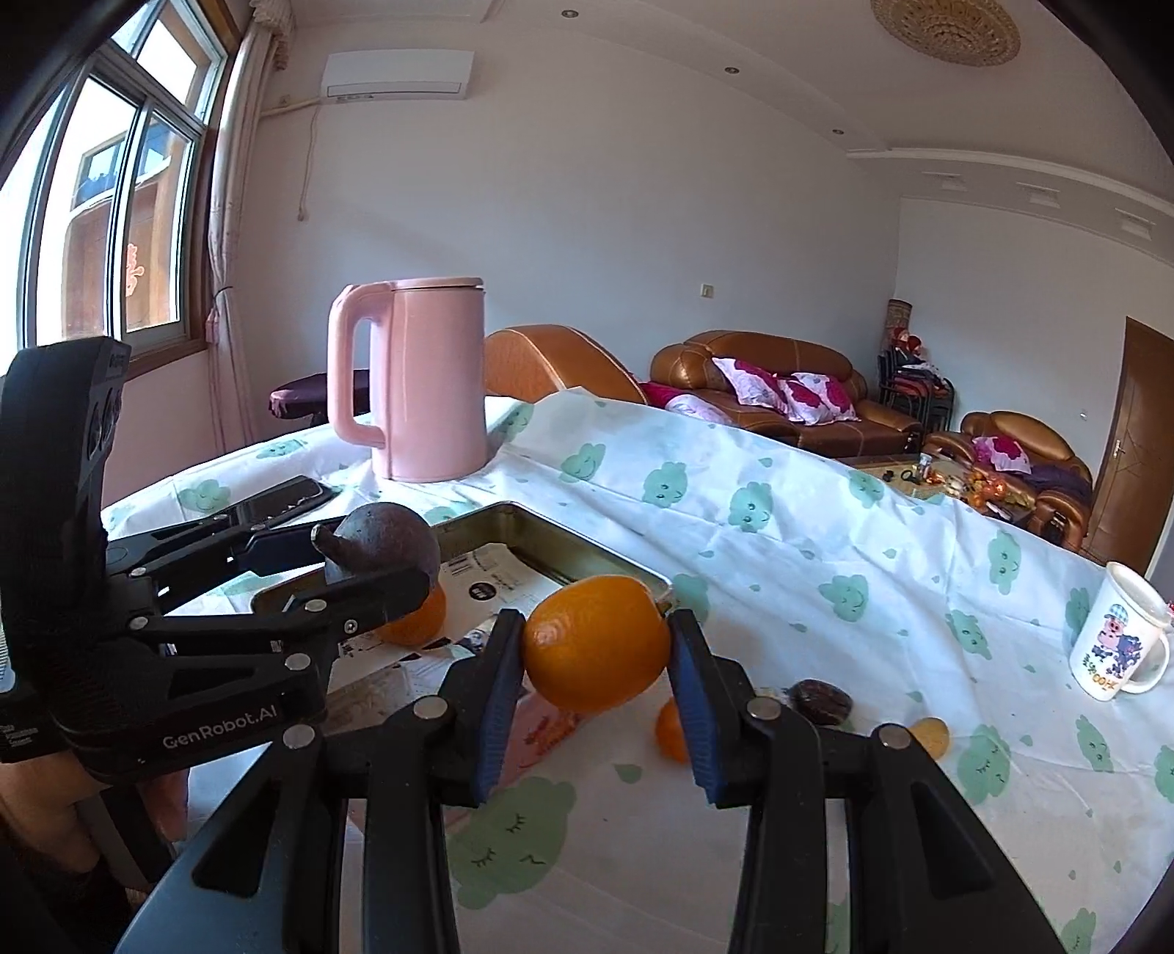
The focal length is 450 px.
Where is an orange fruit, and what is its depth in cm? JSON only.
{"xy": [596, 641], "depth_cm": 10.3}
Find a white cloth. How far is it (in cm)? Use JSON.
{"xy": [927, 607], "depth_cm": 29.4}
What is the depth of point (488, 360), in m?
1.708
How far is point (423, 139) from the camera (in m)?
1.667
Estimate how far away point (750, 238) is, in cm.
269.2
